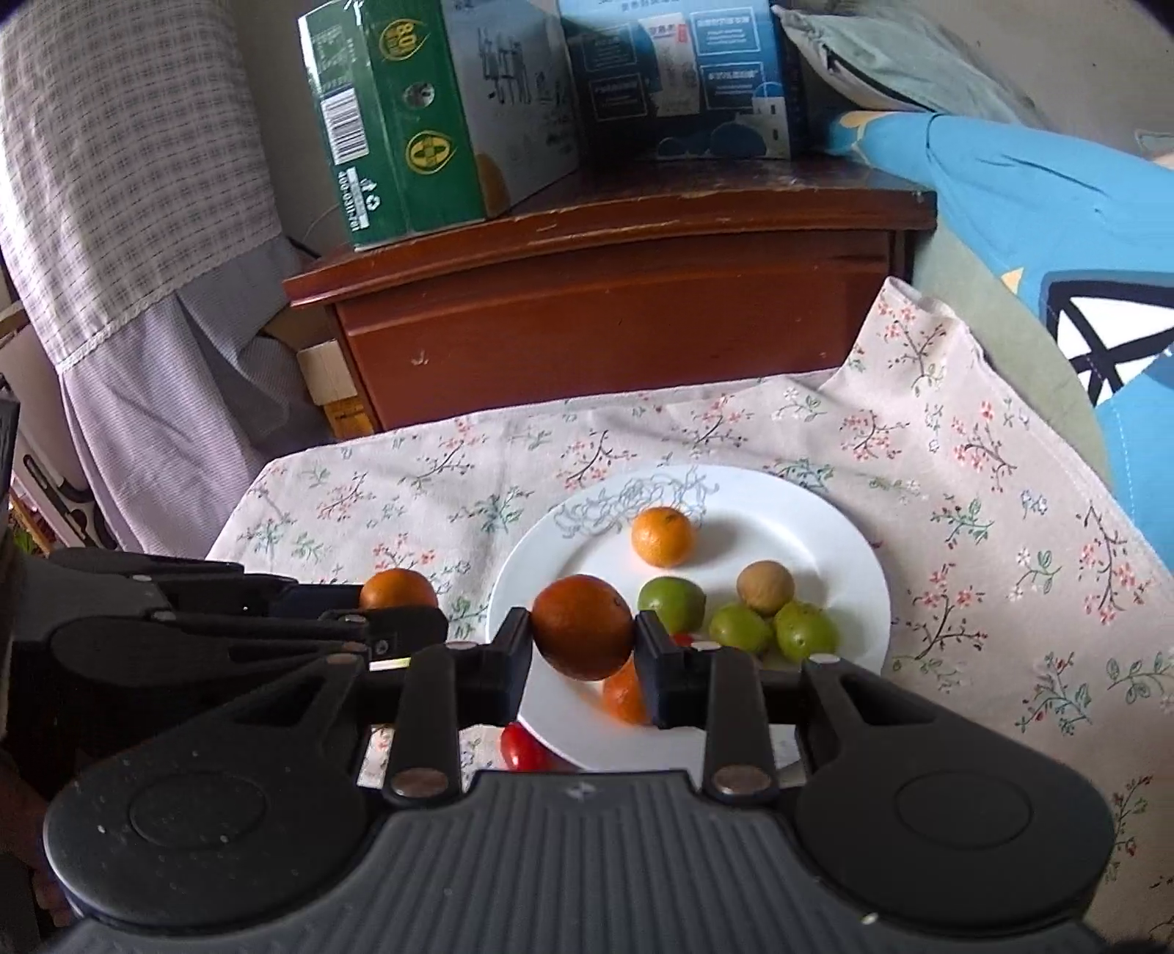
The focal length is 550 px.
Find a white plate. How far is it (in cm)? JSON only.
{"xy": [748, 514], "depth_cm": 30.4}
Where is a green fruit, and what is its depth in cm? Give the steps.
Location: (679, 601)
Endpoints: (649, 581), (701, 624)
Span in pixels = √((701 - 649)² + (624 - 581)²) = 67 px
Actual span ≈ 3.2 cm
Depth = focal length · actual span / span in pixels = 550 · 3.2 / 67 = 26.3 cm
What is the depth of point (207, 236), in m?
0.454
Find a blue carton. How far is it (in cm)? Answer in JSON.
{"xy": [670, 78], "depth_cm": 42.5}
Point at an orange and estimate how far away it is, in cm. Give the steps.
Location: (662, 531)
Endpoints: (631, 537), (695, 537)
Span in pixels = 695 - 631 = 64 px
Actual span ≈ 3.3 cm
Depth = focal length · actual span / span in pixels = 550 · 3.3 / 64 = 28.4 cm
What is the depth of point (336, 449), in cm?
45.0
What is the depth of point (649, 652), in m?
0.110
